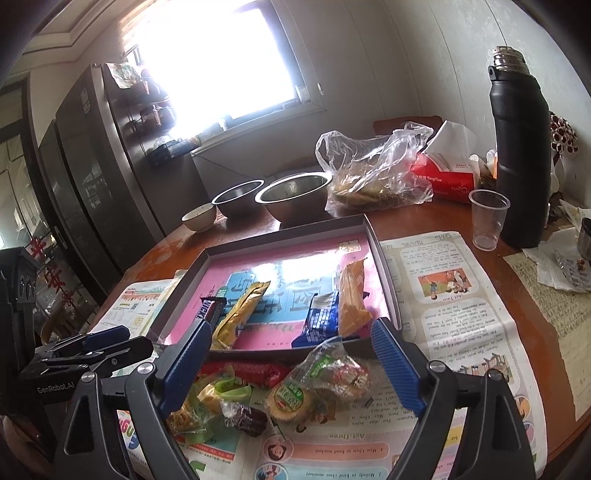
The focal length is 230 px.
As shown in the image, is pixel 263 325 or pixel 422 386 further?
pixel 263 325

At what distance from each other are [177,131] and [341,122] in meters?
0.991

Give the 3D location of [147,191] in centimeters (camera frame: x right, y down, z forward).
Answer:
(-71.9, -33.2, 92.3)

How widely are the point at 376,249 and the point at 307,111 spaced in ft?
4.057

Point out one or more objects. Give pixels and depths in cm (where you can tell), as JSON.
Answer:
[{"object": "red packet", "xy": [243, 373], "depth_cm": 19.2}, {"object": "grey tray", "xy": [384, 266], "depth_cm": 24.5}, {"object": "clear cup", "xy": [487, 218]}, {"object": "black flask", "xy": [521, 147]}, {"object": "round biscuit", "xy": [291, 400], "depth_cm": 15.9}, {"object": "dark candy", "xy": [247, 415], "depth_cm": 15.1}]

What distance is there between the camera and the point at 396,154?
30.3cm

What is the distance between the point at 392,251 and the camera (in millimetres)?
311

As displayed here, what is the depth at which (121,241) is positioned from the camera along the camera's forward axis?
3.249 ft

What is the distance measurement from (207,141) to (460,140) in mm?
1428

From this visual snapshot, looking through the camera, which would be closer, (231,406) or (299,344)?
(231,406)

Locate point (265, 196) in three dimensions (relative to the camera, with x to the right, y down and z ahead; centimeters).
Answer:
(-6.6, -14.5, 51.6)

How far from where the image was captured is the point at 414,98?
1.011 m

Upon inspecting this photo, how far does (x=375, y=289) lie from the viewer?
0.814 feet

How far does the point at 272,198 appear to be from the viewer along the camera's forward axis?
20.83 inches

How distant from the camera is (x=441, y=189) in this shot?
14.76 inches

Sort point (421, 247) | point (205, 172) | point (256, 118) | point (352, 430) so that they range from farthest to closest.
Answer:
point (205, 172) > point (256, 118) > point (421, 247) > point (352, 430)

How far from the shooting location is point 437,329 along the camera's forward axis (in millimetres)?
189

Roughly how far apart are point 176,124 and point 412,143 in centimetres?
124.1
